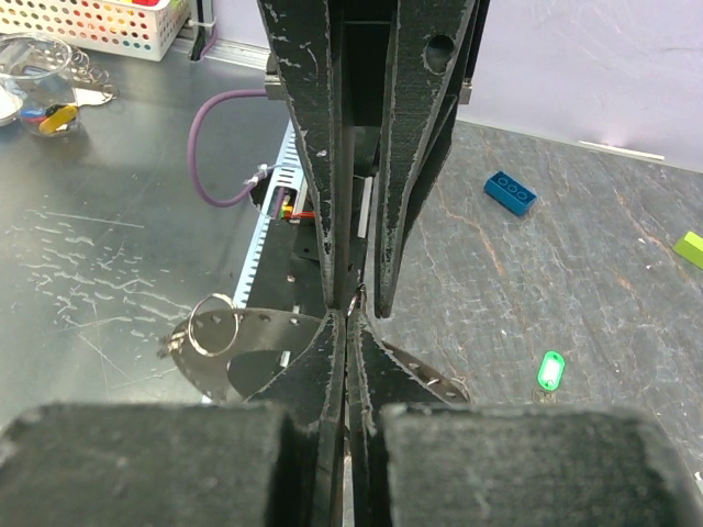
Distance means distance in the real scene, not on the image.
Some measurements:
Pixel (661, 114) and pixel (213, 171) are 0.729 meters apart.
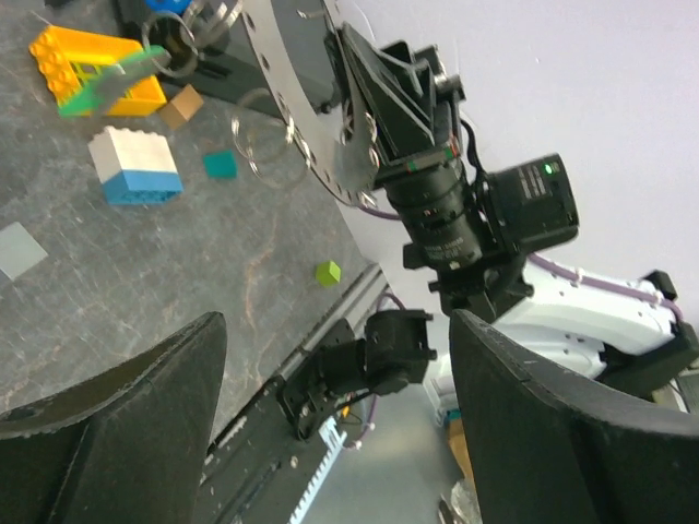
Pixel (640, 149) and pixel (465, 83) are 0.265 meters apart.
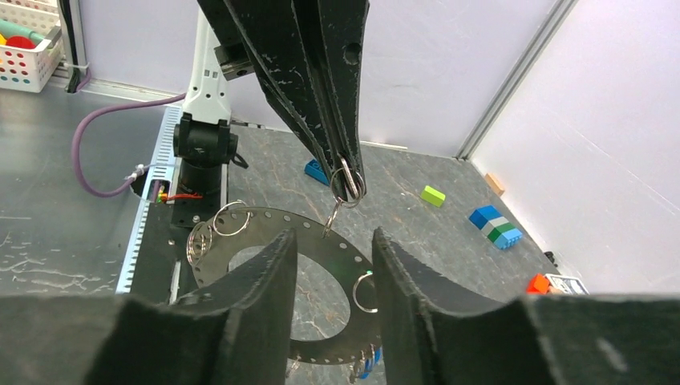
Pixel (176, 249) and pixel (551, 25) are 0.969 meters apart.
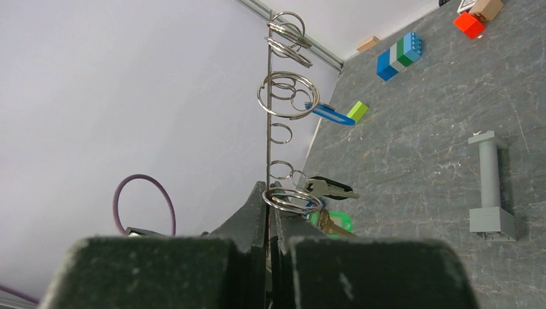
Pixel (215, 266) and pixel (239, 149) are 0.841 meters apart.
